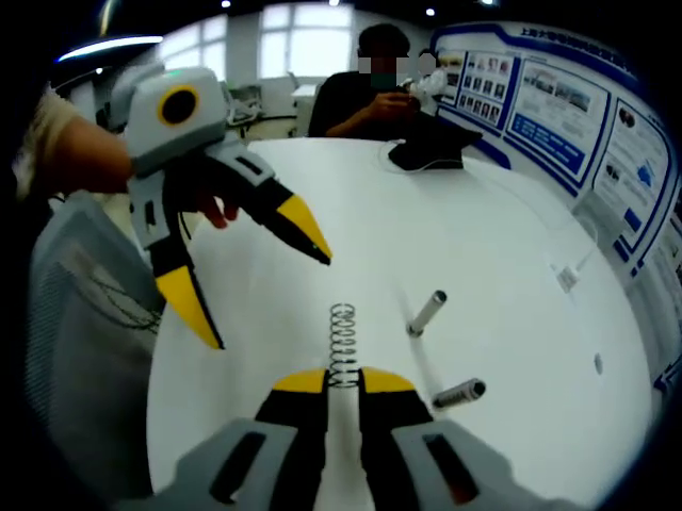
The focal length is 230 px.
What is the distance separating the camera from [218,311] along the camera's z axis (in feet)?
0.618

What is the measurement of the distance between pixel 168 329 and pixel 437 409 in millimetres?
258

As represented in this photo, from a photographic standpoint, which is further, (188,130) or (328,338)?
(328,338)

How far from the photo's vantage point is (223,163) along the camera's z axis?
0.130 m

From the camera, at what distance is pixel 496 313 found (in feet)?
0.703

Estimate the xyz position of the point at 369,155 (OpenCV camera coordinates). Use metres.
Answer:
(0.057, -0.249, 0.474)

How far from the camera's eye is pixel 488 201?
1.321 ft

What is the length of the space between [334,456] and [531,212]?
641 millimetres

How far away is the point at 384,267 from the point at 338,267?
51mm

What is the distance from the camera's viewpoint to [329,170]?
1.307 ft

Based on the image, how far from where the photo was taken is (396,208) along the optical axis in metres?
0.331

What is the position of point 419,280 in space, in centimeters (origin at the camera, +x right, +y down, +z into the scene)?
(8.2, 1.9, 23.8)

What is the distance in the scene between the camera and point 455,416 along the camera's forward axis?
140 millimetres

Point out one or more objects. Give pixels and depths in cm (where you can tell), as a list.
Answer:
- bare metal pin (426, 312): 16.6 cm
- loose spring (343, 339)
- seated person (385, 86): 66.0 cm

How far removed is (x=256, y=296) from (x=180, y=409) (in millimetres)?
135

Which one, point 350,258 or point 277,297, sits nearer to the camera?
point 277,297

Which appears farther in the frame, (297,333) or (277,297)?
(277,297)

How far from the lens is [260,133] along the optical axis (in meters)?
3.070
